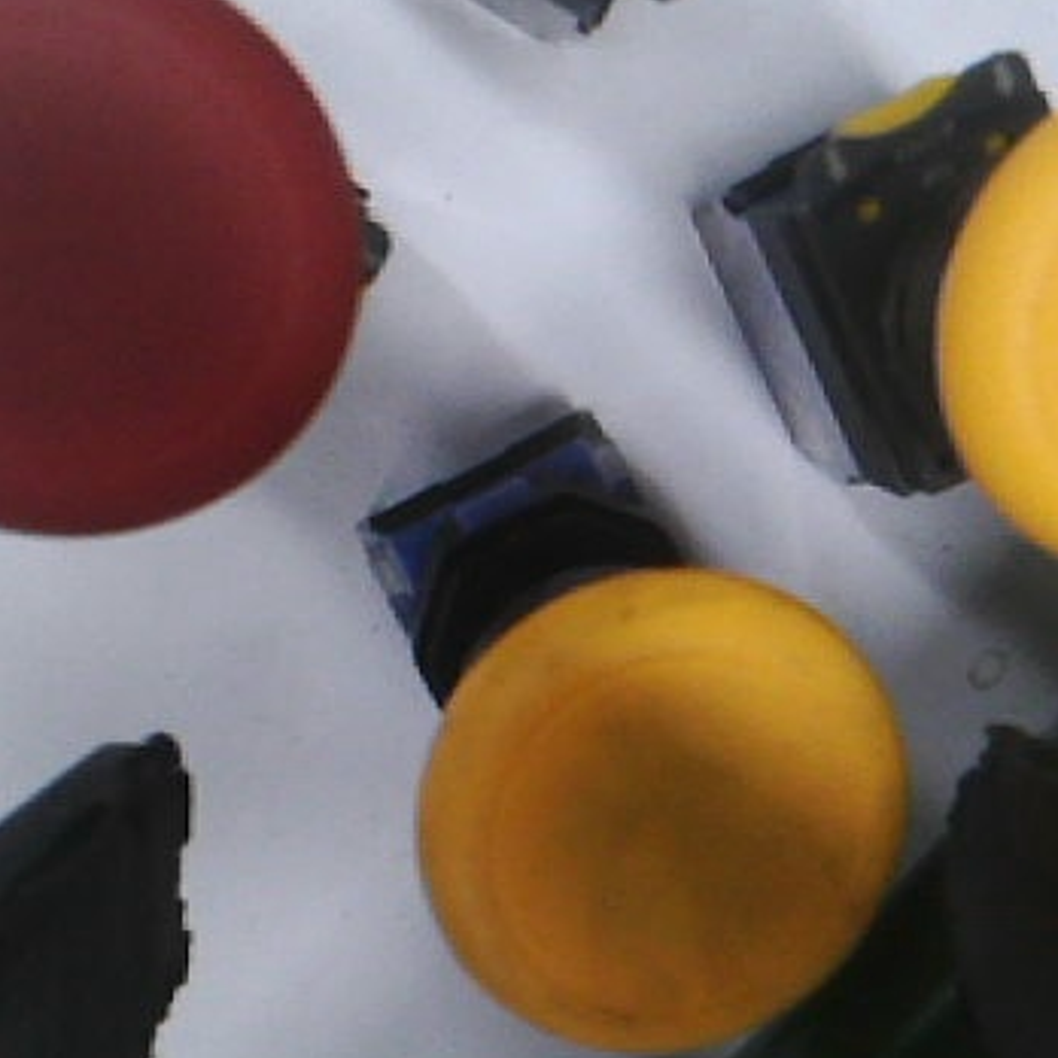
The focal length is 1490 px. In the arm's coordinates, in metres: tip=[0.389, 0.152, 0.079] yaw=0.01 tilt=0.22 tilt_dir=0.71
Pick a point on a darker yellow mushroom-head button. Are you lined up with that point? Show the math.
Darker yellow mushroom-head button: pixel (661, 804)
Where the gripper would land: (574, 929)
Offset right in the image ≈ 0.005 m
Offset up in the image ≈ 0.012 m
Image right, in the arm's axes = (cos(yaw), sin(yaw)) = (cos(0.01), sin(0.01)) = (1.000, 0.010)
Image up, in the arm's axes = (-sin(yaw), cos(yaw)) = (-0.010, 1.000)
Move = offset right × image right + offset up × image up = 0.005 × (1.000, 0.010) + 0.012 × (-0.010, 1.000) = (0.005, 0.012) m
Goal = tip + move = (0.389, 0.152) + (0.005, 0.012) = (0.394, 0.164) m
Length of the move = √(0.005² + 0.012²) = 0.013 m
Lined up (within 0.02 m)? 0.013 < 0.02, so yes
